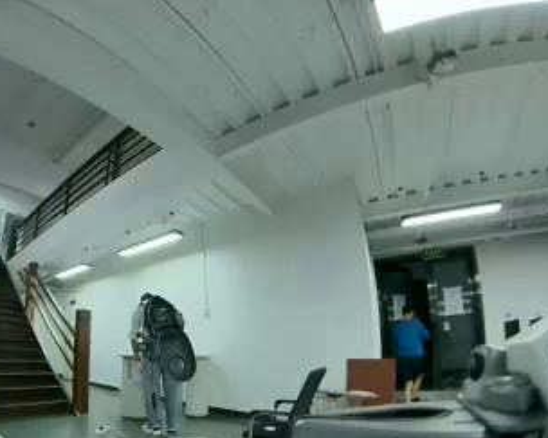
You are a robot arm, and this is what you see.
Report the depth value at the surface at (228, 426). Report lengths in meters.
~2.27 meters
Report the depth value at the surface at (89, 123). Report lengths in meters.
~5.63 meters
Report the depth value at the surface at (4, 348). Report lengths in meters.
~2.02 meters
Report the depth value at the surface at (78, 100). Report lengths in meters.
~5.02 meters
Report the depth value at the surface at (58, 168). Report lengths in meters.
~6.19 meters
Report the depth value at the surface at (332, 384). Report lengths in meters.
~2.52 meters
